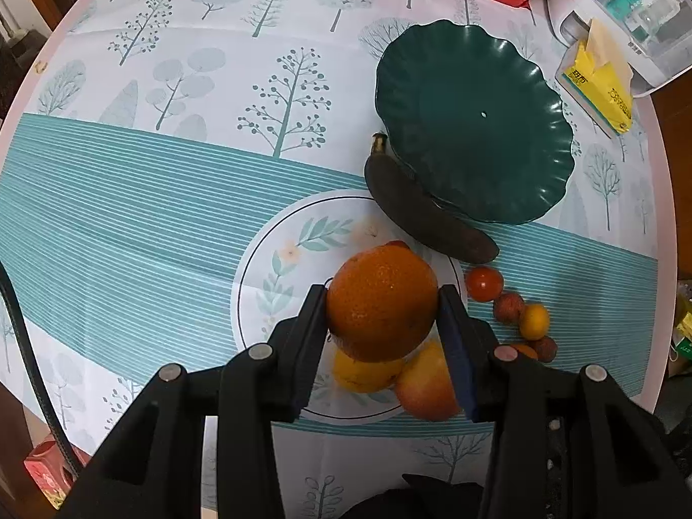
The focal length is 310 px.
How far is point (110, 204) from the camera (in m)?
0.211
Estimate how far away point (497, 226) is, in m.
0.297
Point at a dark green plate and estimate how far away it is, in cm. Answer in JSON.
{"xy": [471, 115], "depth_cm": 30.9}
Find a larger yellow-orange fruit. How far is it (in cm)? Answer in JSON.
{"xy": [384, 293], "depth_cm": 10.3}
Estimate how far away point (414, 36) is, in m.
0.300
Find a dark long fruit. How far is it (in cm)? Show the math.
Location: (409, 207)
Opposite edges: (368, 157), (476, 263)
Span in the image = √((476 - 368)² + (263 - 157)²) = 151 px
True span ≈ 13.1 cm
Depth = focal length × true span / span in the image = 310 × 13.1 / 151 = 26.9 cm
